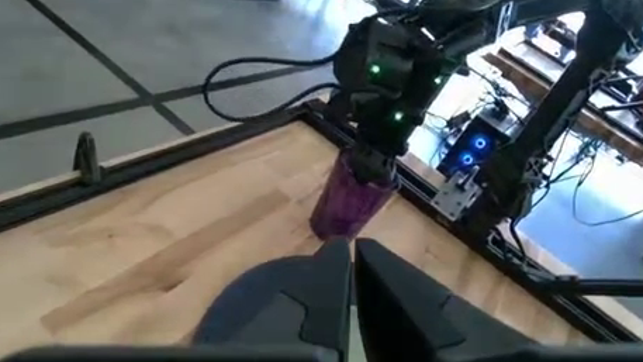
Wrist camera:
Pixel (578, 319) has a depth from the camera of 741 mm.
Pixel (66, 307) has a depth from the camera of 403 mm.
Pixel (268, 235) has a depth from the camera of 589 mm.
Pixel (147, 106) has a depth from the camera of 2066 mm.
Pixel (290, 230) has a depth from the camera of 620 mm.
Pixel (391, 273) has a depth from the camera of 83 mm.
